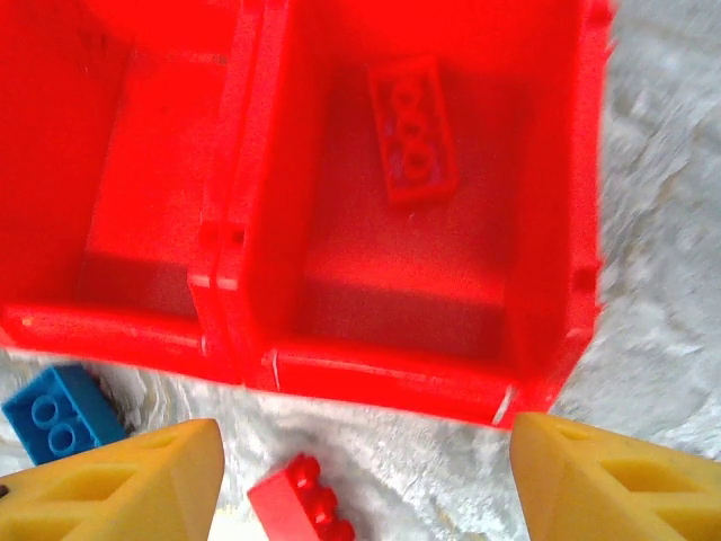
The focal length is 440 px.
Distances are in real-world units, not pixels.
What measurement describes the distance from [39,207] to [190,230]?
0.068m

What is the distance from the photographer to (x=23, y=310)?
0.189 meters

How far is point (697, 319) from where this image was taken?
201 mm

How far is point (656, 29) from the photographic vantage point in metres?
0.222

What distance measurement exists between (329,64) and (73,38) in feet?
0.413

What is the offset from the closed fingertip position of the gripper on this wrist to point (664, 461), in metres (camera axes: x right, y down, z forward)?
(0.047, -0.005, -0.024)

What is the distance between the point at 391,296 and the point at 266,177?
0.295ft

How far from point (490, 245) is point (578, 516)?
0.157 meters

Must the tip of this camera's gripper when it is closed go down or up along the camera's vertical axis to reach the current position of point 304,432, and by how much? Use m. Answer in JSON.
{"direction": "down", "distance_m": 0.043}

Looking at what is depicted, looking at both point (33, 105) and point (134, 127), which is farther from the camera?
point (134, 127)

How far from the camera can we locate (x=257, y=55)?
6.09 inches

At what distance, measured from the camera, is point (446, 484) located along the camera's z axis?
203 mm

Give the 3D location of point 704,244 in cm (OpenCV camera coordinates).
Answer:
(16.2, -1.3, 20.5)

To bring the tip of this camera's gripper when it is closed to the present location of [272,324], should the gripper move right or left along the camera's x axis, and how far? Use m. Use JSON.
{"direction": "left", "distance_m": 0.038}

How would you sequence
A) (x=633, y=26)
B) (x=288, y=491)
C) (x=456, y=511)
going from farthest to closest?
1. (x=633, y=26)
2. (x=456, y=511)
3. (x=288, y=491)

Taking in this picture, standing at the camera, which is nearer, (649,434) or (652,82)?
(649,434)

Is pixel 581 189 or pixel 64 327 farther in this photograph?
pixel 64 327

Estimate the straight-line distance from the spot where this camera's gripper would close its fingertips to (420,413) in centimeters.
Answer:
9.2

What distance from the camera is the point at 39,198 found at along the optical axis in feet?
0.677

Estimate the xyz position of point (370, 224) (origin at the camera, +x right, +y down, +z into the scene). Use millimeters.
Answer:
(4, -23, 220)

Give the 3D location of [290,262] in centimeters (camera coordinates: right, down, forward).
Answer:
(-3.2, -0.4, 19.4)

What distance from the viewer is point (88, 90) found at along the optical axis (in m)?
0.226

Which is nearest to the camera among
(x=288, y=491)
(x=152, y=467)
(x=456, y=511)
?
(x=152, y=467)

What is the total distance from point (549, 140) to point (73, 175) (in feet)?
0.741

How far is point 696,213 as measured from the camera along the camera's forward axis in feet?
0.681

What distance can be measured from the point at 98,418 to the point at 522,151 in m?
0.239

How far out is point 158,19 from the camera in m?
0.217
